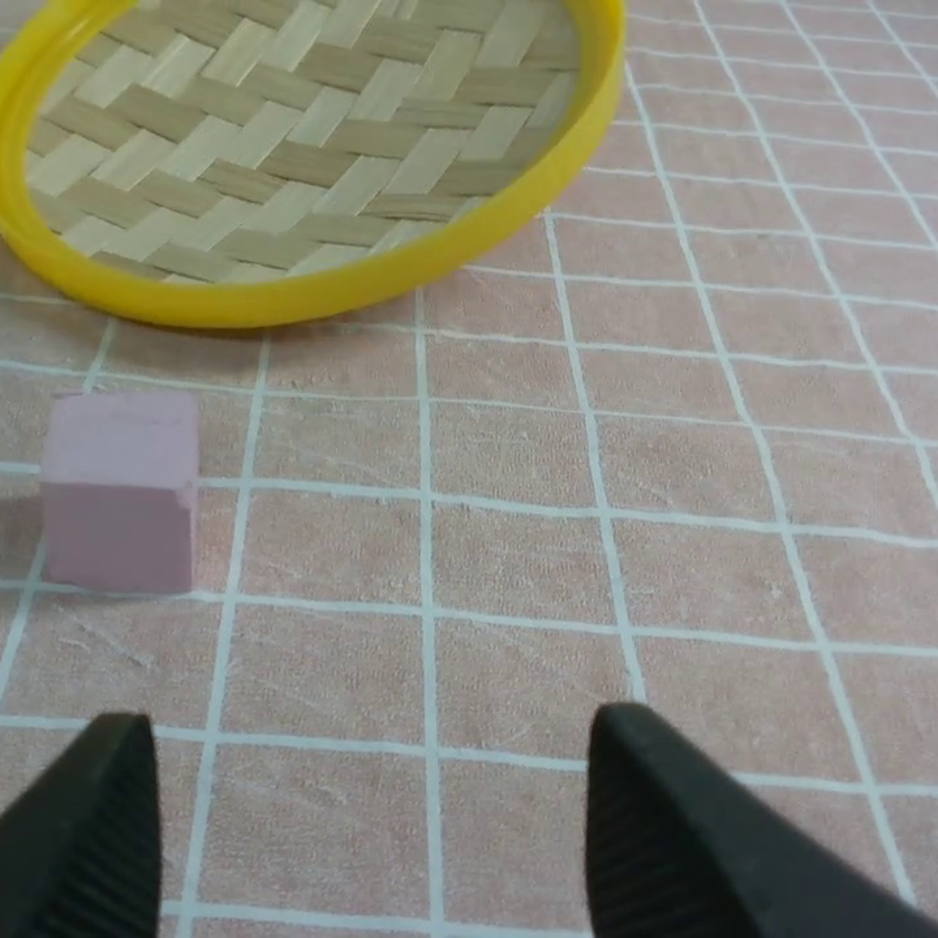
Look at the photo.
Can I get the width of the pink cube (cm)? ~3.5cm
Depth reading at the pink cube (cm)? ~27.2cm
